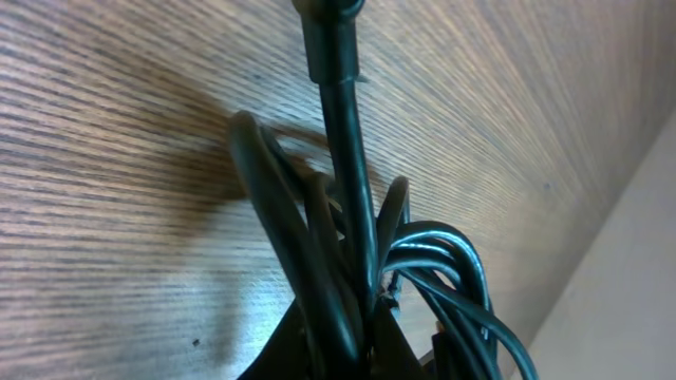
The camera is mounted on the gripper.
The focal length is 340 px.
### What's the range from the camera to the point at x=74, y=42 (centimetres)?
Approximately 7 centimetres.

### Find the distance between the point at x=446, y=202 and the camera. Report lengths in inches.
That's 8 inches.

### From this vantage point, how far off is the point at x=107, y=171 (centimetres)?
Maybe 8 centimetres.

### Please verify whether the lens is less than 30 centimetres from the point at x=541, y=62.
Yes.

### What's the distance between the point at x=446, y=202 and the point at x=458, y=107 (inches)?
approx 2 inches

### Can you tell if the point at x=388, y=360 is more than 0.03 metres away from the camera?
Yes.

